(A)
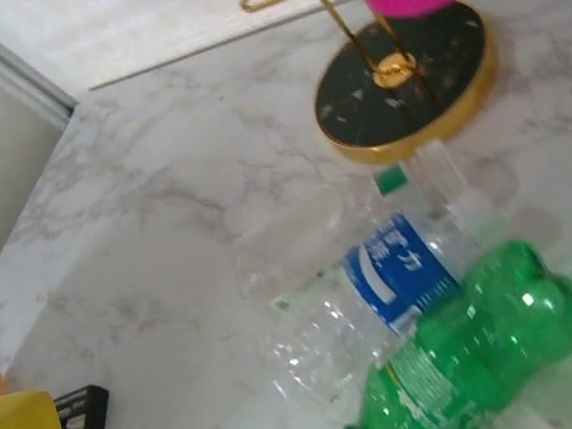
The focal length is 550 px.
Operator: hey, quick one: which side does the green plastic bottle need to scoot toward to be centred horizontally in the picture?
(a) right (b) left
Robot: b
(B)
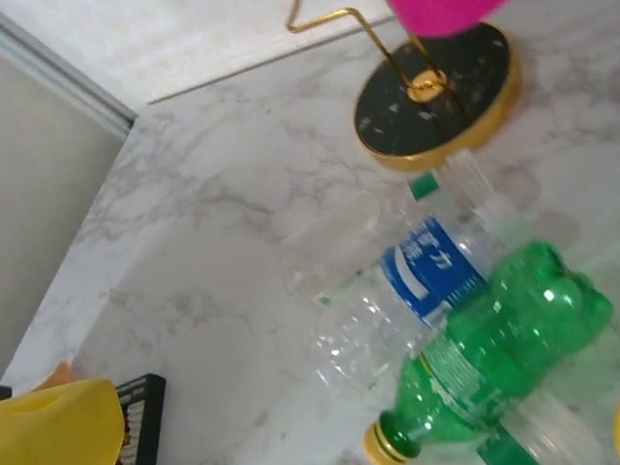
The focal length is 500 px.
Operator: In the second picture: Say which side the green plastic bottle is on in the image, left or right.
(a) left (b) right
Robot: b
